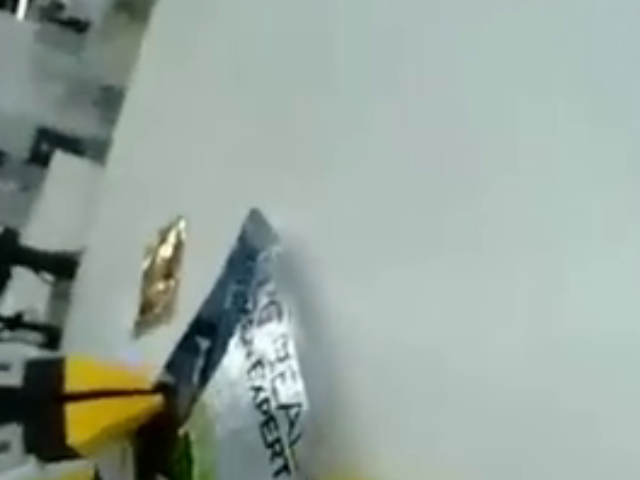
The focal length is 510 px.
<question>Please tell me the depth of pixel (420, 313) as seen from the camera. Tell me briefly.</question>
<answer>Roughly 14.4 cm.</answer>
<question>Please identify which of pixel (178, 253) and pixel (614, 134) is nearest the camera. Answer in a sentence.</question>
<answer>Pixel (614, 134) is closest.</answer>
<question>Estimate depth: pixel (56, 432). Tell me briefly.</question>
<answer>Depth: 19.0 cm.</answer>
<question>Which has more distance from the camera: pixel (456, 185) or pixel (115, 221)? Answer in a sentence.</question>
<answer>Pixel (115, 221) is the more distant one.</answer>
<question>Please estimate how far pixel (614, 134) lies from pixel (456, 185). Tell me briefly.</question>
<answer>Around 5.2 cm.</answer>
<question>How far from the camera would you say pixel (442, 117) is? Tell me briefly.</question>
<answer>16.0 cm.</answer>
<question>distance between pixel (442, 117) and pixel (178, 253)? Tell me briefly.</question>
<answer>approx 21.8 cm</answer>
